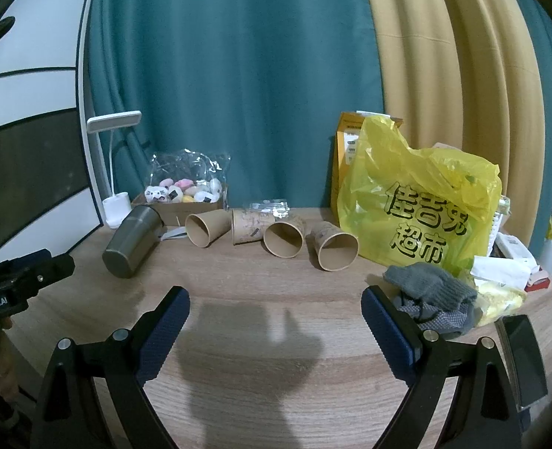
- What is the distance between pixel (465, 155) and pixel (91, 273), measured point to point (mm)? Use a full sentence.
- The Euclidean distance from pixel (465, 155) to pixel (91, 273) measures 728 mm.
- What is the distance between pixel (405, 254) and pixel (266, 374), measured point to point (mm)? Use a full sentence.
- The Euclidean distance from pixel (405, 254) to pixel (266, 374) measures 287 mm.
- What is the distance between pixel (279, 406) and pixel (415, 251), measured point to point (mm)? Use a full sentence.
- The Euclidean distance from pixel (279, 406) to pixel (415, 251) measures 311 mm.
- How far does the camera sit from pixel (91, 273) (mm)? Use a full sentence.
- Pixel (91, 273) appears at a camera distance of 361 mm.
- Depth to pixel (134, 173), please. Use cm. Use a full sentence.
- Measured from the camera, pixel (134, 173) is 57.4 cm away.
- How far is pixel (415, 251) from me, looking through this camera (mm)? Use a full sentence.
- Relative to the camera, pixel (415, 251) sits at a depth of 331 mm.
